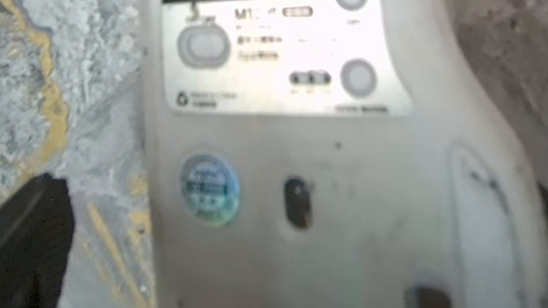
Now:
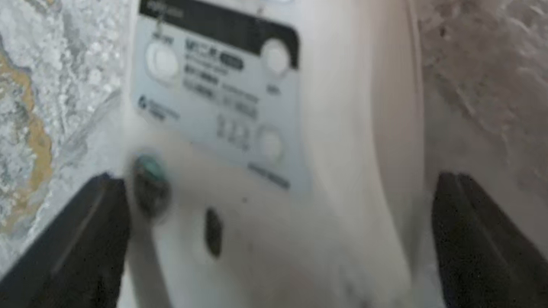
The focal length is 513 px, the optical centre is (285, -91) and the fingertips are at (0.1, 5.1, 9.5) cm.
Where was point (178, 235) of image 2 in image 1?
[256, 222]
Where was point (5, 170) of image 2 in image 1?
[12, 137]
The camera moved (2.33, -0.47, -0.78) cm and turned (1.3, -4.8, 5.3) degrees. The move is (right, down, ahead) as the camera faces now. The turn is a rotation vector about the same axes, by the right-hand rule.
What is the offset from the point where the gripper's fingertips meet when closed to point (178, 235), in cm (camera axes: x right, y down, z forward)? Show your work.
Match in image 1: (256, 222)
Lens distortion: small
With the camera's turn undone = (256, 222) rotated by (-1.3, 4.8, -5.3) degrees = (329, 238)
Parallax in x = 329 - 178 = 151 px
Pixels from centre = 329 - 285 = 44 px
Depth = (focal length * move right - pixels from centre * move ahead) / parallax = (513 * 2.33 - 44 * (-0.78)) / 151 = (1195.29 - (-34.32)) / 151 = 1229.61 / 151 = 8.1 cm
Right of the camera ≈ -1.7 cm
Down from the camera ≈ 4.8 cm
Offset = (right, down, depth) - fingertips = (-1.7, 4.8, 8.1) - (0.1, 5.1, 9.5) = (-1.8, -0.3, -1.4) cm
Would the fingertips close on that exact spot? yes
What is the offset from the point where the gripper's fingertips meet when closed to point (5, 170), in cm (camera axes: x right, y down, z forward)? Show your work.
Match in image 1: (12, 137)
Lens distortion: small
With the camera's turn undone = (12, 137) rotated by (-1.3, 4.8, -5.3) degrees = (84, 164)
Parallax in x = 84 - 5 = 79 px
Pixels from centre = 84 - 285 = -201 px
Depth = (focal length * move right - pixels from centre * move ahead) / parallax = (513 * 2.33 - (-201) * (-0.78)) / 79 = (1195.29 - 156.78) / 79 = 1038.51 / 79 = 13.1 cm
Right of the camera ≈ -7.1 cm
Down from the camera ≈ 6.3 cm
Offset = (right, down, depth) - fingertips = (-7.1, 6.3, 13.1) - (0.1, 5.1, 9.5) = (-7.2, 1.2, 3.6) cm
Would the fingertips close on that exact spot? no
